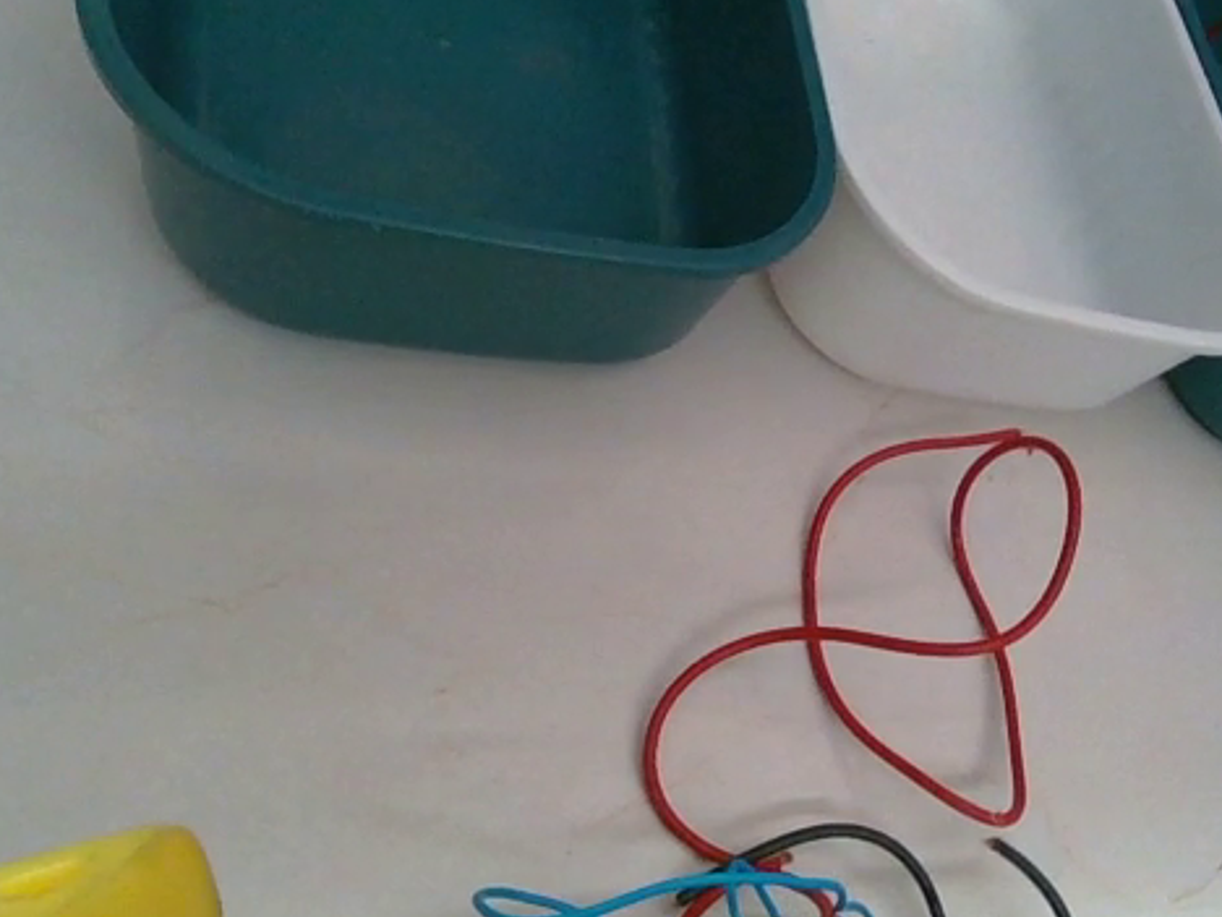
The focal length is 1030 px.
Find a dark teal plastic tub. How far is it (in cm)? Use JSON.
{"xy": [473, 111], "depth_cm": 29.7}
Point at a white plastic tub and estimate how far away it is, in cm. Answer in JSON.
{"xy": [1040, 233], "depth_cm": 38.4}
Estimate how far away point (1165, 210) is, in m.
0.355
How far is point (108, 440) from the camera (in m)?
0.220
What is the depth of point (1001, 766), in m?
0.278
